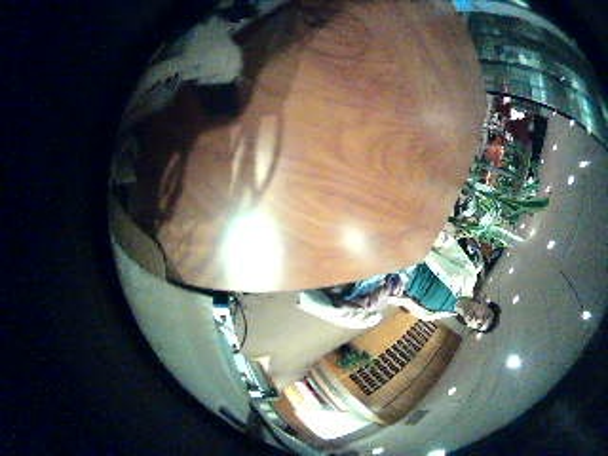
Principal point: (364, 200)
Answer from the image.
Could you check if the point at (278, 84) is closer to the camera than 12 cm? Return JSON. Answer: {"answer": true}
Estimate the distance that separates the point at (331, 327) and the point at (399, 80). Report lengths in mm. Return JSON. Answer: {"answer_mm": 2883}
